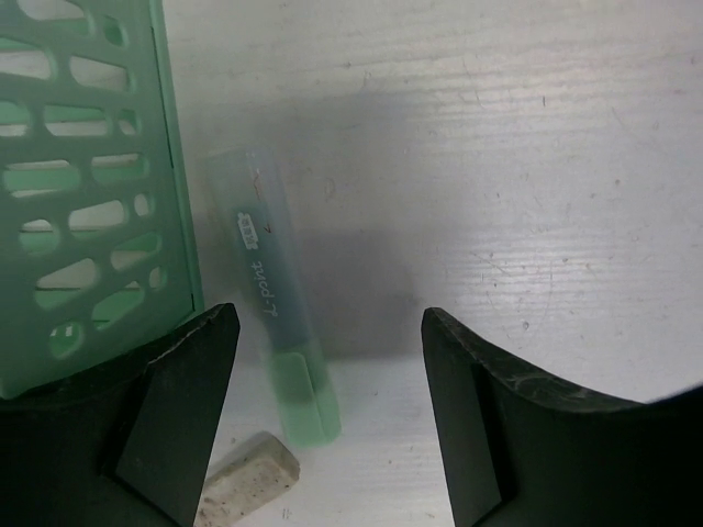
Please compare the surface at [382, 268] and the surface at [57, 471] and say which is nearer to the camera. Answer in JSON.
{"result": "surface at [57, 471]"}

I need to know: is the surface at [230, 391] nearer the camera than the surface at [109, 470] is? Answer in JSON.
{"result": false}

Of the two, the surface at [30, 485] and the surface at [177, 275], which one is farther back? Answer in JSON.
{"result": "surface at [177, 275]"}

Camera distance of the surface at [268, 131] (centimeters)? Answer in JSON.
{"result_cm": 15.0}

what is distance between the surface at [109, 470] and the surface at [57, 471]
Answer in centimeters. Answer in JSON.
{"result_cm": 1.2}

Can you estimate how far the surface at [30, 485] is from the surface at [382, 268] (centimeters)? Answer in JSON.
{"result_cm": 12.2}

